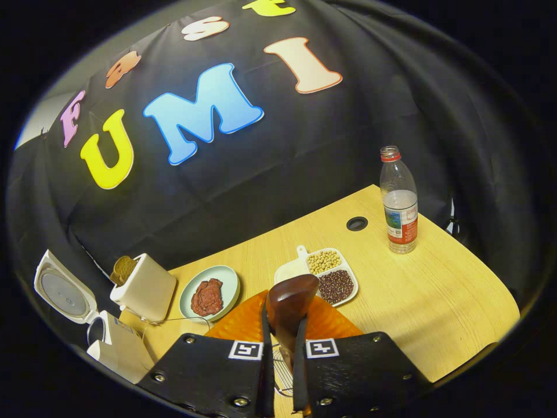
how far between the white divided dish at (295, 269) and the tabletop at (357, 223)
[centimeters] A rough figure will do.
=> 19 cm
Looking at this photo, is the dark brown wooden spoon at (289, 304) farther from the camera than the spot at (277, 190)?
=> No
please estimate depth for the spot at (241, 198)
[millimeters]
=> 597 mm
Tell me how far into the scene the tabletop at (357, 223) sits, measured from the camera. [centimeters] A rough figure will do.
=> 42 cm
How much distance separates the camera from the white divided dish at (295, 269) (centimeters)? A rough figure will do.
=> 38 cm
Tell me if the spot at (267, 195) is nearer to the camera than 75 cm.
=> Yes
